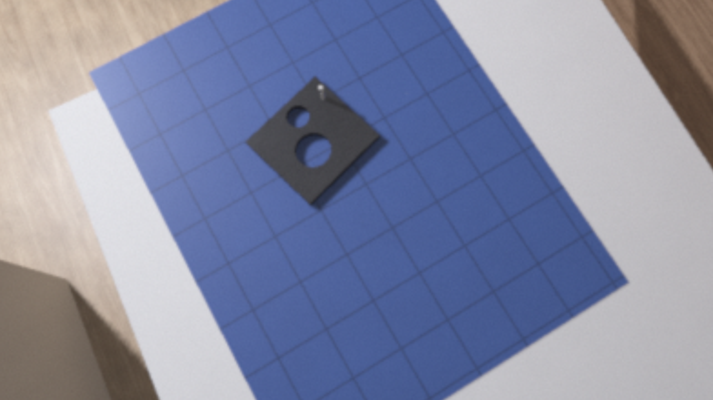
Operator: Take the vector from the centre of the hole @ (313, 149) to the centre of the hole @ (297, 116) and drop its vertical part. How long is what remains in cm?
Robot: approximately 4.2 cm
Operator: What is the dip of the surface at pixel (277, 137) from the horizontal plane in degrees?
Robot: approximately 0°
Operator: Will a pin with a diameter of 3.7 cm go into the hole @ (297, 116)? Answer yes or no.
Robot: no
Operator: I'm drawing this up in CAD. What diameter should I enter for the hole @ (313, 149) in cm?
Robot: approximately 3.9 cm
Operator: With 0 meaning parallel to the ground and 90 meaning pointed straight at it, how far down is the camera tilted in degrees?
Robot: approximately 76°
